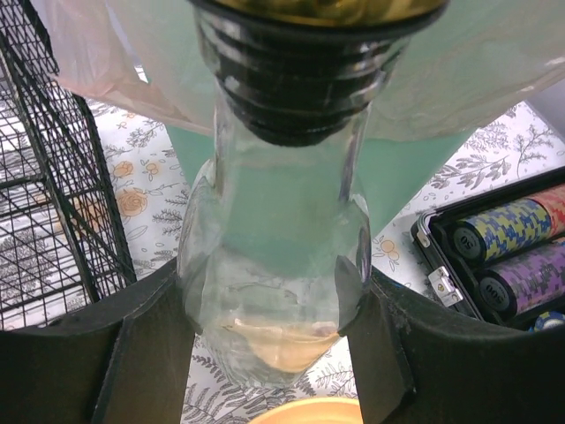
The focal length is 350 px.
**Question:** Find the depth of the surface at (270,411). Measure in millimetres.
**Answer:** Maybe 218 millimeters.

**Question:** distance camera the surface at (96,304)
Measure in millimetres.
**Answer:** Approximately 91 millimeters.

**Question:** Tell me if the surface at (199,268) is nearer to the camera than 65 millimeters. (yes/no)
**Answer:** no

